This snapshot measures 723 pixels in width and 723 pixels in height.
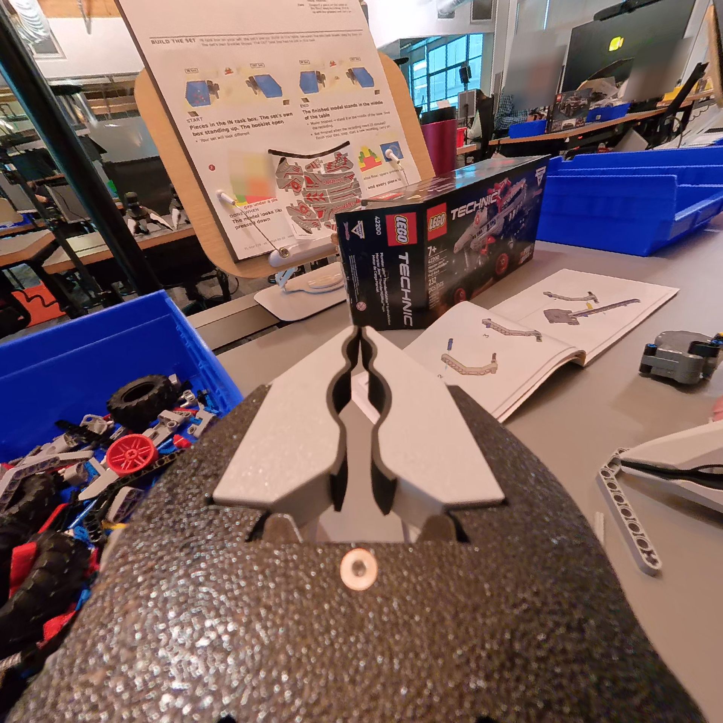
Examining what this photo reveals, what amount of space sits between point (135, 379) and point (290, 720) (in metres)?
0.367

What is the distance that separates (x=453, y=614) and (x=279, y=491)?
0.127ft

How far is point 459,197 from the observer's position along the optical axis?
1.036ft

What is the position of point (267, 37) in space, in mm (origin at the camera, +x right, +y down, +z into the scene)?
(-110, -379, 355)

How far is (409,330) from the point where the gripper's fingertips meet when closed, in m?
0.229

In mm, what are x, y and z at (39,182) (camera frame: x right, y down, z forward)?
(-1099, -610, 1036)

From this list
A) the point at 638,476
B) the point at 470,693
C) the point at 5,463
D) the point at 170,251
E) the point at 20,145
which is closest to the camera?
the point at 470,693

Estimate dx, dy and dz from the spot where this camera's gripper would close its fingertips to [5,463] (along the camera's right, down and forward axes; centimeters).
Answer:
(-33.0, 10.9, 12.9)

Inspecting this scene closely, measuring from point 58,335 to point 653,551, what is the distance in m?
0.457

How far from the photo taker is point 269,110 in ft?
1.165

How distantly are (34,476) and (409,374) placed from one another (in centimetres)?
31.1

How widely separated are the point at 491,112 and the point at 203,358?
4.165 m

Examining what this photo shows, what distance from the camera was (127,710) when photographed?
0.037m

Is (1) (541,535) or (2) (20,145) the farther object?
(2) (20,145)

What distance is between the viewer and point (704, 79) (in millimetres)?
3354

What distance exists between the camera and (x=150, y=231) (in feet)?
4.619

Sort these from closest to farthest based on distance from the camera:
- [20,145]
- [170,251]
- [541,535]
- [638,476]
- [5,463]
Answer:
1. [541,535]
2. [638,476]
3. [5,463]
4. [20,145]
5. [170,251]

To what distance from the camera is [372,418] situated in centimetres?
26.4

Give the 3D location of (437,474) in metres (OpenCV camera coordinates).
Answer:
(0.017, 0.026, 0.070)

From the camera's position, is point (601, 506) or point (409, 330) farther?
point (409, 330)

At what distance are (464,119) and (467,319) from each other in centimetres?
535.1

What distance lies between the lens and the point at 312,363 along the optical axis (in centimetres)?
10.7

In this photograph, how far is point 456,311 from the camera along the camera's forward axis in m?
0.328

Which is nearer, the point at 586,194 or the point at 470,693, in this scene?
the point at 470,693

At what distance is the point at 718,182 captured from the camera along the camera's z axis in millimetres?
466

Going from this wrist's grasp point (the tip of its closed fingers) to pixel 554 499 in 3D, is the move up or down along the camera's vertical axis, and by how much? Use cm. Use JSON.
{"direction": "down", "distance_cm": 4.4}

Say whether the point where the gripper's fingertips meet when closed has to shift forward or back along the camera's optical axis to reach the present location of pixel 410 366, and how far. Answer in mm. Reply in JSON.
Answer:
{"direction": "back", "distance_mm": 46}
